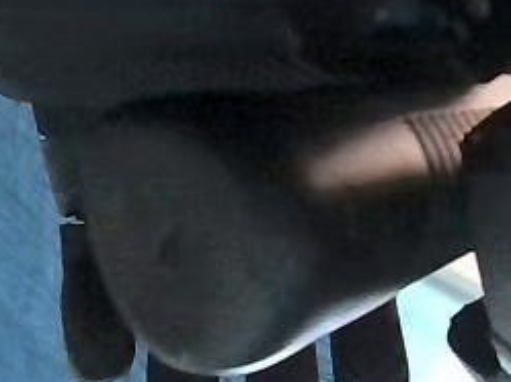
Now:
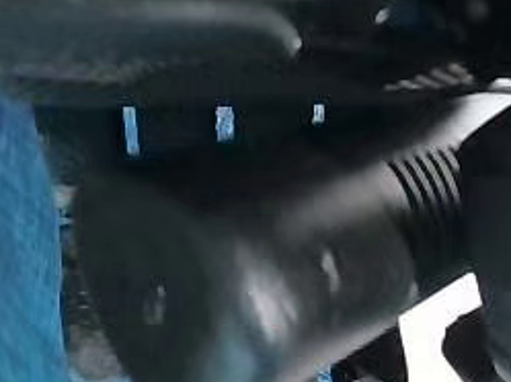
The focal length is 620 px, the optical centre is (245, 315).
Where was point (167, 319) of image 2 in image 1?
on the gripper
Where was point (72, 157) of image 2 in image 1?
on the gripper
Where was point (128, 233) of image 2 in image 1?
on the gripper
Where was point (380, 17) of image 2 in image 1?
on the gripper
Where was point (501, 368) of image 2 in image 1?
on the gripper
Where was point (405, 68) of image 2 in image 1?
on the gripper
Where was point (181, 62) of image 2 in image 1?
on the gripper
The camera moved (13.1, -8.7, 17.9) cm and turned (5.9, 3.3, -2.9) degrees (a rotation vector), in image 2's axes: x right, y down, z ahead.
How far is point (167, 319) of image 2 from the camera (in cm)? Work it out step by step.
Match in image 1: it moves with the camera, so can't triangulate
Depth by eye ≈ 8.1 cm
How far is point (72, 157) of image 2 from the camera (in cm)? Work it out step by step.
Match in image 1: it moves with the camera, so can't triangulate
Depth by eye ≈ 10.4 cm
